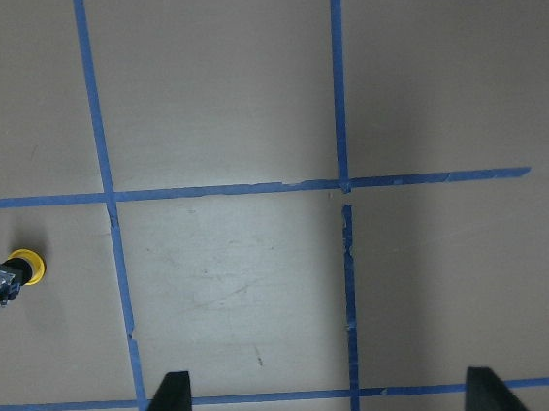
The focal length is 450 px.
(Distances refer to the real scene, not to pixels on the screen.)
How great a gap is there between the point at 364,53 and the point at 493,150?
0.526 ft

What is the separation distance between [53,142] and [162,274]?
17.2 cm

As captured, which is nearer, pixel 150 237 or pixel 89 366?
pixel 150 237

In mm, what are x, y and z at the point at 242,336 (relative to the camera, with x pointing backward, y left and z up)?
(-492, 35, -144)

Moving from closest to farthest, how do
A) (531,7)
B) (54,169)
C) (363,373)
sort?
(531,7)
(54,169)
(363,373)

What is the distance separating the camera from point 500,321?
0.476 m

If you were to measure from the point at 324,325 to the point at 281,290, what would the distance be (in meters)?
0.061

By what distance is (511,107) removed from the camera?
433mm

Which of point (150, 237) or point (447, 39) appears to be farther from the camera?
point (150, 237)

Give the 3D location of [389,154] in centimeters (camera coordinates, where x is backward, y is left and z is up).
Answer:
(-44.7, -11.5, 5.1)

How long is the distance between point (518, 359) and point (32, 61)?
23.29 inches

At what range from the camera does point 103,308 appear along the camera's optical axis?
492 mm

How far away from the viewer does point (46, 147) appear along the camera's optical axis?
0.460 meters

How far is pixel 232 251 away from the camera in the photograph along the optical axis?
1.553 feet

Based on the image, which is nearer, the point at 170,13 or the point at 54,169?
the point at 170,13

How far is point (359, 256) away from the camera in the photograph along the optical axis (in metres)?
0.469

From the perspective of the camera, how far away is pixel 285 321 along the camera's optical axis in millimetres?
486

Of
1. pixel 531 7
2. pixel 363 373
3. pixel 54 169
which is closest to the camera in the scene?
pixel 531 7

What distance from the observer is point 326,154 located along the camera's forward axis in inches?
17.71

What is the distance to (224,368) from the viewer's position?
19.70 inches

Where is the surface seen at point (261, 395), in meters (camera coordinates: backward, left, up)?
(-0.506, 0.015, -0.215)

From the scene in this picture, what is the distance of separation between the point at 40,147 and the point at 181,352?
10.23 inches

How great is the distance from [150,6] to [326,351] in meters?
0.394
